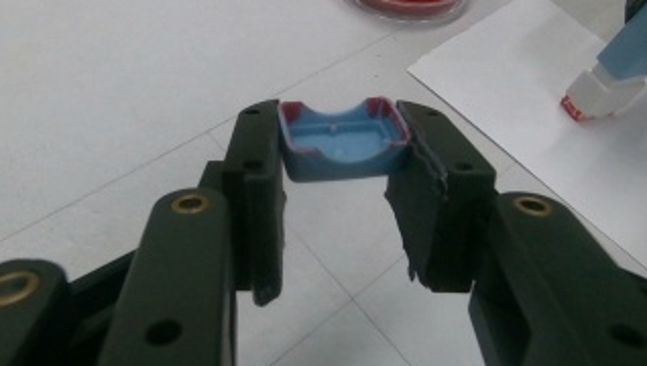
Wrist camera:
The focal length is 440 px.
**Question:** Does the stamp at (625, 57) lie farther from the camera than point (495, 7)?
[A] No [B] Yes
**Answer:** A

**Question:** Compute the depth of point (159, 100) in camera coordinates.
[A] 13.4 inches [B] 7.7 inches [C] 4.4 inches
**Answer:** B

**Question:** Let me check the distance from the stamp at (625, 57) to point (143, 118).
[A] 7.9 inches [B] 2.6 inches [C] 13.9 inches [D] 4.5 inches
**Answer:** A

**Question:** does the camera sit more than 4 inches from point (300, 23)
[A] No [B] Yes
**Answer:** B

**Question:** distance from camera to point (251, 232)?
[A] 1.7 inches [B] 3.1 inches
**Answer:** B

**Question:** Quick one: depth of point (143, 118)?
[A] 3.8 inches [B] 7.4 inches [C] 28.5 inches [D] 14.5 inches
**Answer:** B

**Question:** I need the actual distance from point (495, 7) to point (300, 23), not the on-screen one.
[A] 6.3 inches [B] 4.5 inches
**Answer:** B

